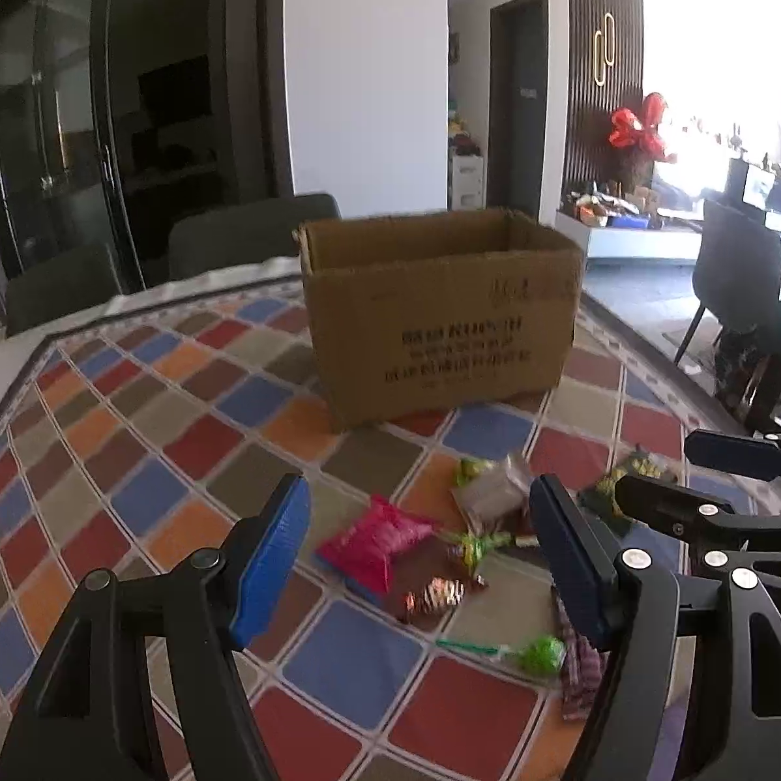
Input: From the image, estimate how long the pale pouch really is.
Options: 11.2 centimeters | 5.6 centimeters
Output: 5.6 centimeters
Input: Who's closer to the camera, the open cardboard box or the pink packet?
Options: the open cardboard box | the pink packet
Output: the pink packet
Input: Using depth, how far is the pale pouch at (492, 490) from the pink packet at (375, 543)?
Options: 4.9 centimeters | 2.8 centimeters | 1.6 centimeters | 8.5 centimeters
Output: 8.5 centimeters
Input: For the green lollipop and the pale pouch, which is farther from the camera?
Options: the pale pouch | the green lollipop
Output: the pale pouch
